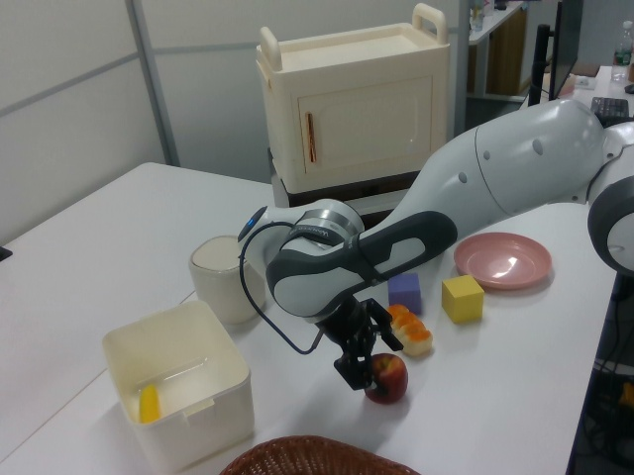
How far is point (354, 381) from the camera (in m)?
0.926
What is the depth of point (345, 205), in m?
0.823
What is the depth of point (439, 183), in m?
0.661
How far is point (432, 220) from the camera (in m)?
0.653
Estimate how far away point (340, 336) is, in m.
0.913
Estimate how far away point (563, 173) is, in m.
0.607
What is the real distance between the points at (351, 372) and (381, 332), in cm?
10.0
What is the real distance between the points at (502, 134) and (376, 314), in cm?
44.6
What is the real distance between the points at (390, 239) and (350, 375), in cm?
31.3
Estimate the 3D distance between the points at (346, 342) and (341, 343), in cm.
0.9
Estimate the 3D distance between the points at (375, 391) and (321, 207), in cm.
31.8
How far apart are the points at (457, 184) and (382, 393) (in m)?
0.420
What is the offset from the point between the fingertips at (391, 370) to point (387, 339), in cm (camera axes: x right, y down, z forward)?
-0.4, -4.6, 2.2
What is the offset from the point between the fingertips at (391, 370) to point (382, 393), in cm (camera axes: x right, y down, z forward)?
-1.9, 2.6, -4.3
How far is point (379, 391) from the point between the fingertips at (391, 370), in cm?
5.7
